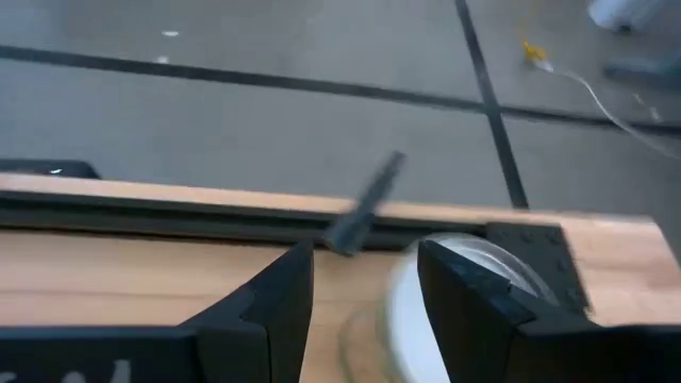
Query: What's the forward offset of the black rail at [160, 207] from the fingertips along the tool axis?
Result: roughly 10.5 centimetres
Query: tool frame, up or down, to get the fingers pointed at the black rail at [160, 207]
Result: down
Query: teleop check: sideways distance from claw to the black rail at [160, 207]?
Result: left 12.3 centimetres
